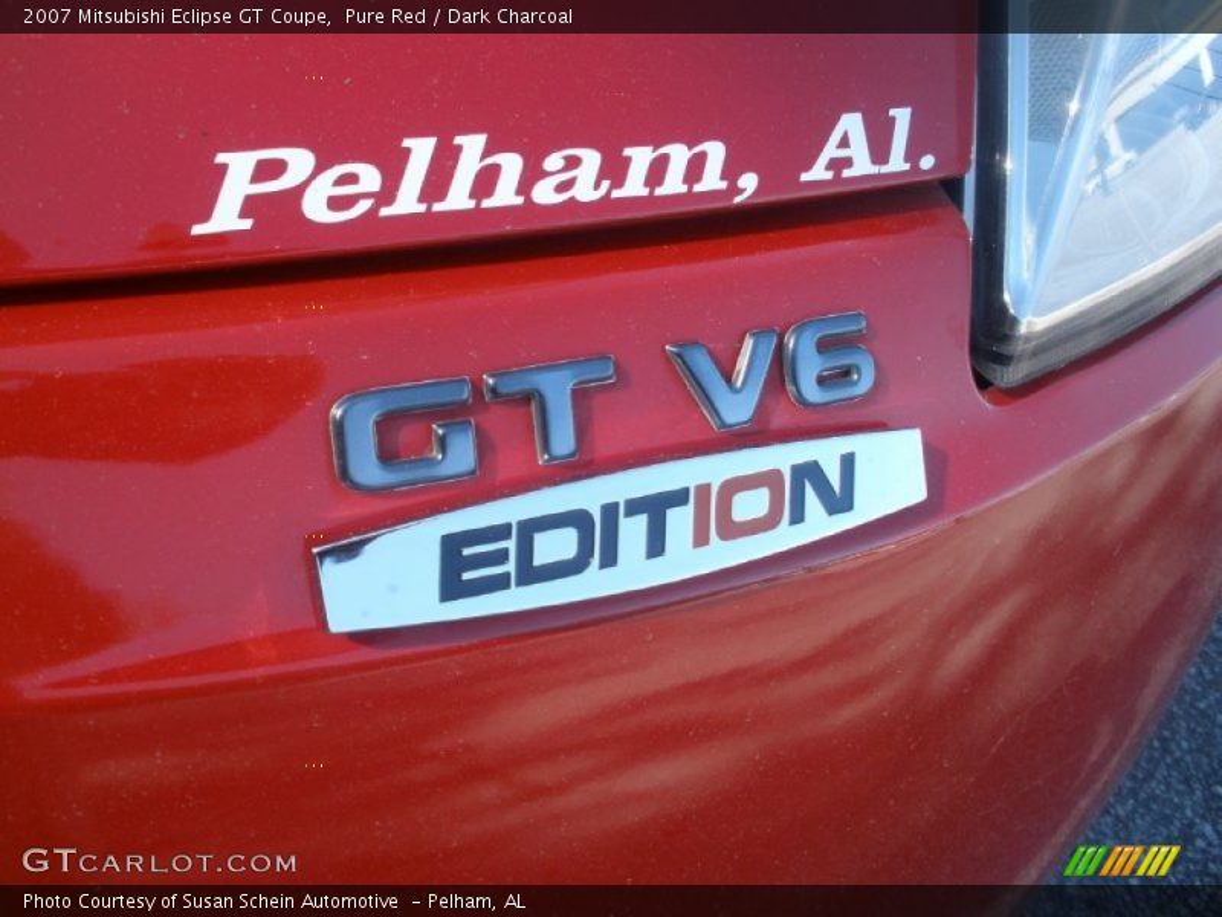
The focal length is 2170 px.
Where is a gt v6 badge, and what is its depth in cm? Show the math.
Location: (570, 376)
Edge pixels: (336, 445), (868, 353)
Apparent size = √((868 - 336)² + (445 - 353)²) = 540 px
Real size ≈ 11.2 cm
Distance from the camera = focal length × real size / apparent size = 2170 × 11.2 / 540 = 45.0 cm
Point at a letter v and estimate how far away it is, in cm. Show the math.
Location: (715, 385)
Edge pixels: (688, 388), (770, 362)
Apparent size = √((770 - 688)² + (388 - 362)²) = 86 px
Real size ≈ 1.9 cm
Distance from the camera = focal length × real size / apparent size = 2170 × 1.9 / 86 = 47.9 cm
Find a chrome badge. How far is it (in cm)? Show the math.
Location: (611, 505)
Edge pixels: (313, 550), (918, 431)
Apparent size = √((918 - 313)² + (550 - 431)²) = 617 px
Real size ≈ 12.9 cm
Distance from the camera = focal length × real size / apparent size = 2170 × 12.9 / 617 = 45.4 cm
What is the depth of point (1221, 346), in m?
0.583
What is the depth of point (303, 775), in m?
0.445
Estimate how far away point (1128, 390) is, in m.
0.548
